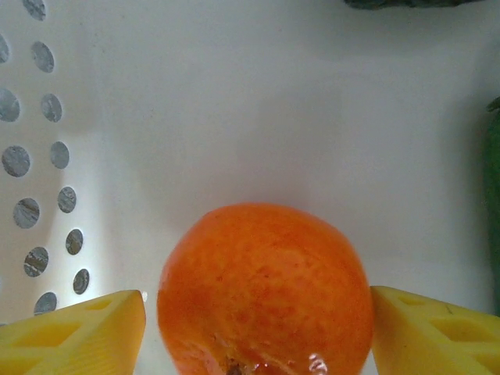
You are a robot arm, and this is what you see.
I'm teleoperating. How do I nudge the gripper in its own frame to get to the round toy orange at column 266, row 273, in cm? Use signs: + is right and up and forward.
Answer: (0.2, 2.3, -1.3)
